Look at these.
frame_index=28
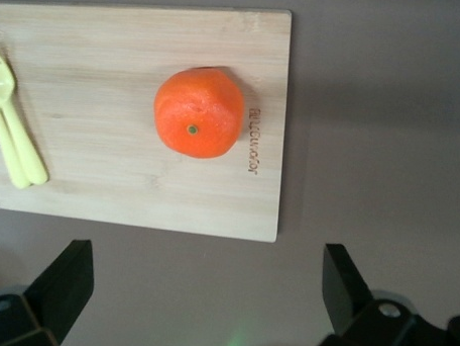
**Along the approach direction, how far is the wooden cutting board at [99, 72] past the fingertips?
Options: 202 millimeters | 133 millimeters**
202 millimeters

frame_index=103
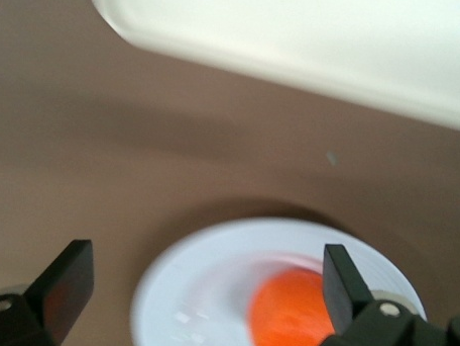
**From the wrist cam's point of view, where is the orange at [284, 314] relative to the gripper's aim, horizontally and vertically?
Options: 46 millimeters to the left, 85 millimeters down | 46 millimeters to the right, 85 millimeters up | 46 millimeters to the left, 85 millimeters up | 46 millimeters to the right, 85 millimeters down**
46 millimeters to the right, 85 millimeters down

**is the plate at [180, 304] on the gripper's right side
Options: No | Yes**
No

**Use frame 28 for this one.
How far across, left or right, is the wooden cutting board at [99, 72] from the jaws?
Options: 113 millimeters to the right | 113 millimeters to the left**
113 millimeters to the left

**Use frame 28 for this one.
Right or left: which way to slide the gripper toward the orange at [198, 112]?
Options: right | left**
left

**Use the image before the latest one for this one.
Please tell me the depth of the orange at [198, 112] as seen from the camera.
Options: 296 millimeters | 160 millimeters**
296 millimeters

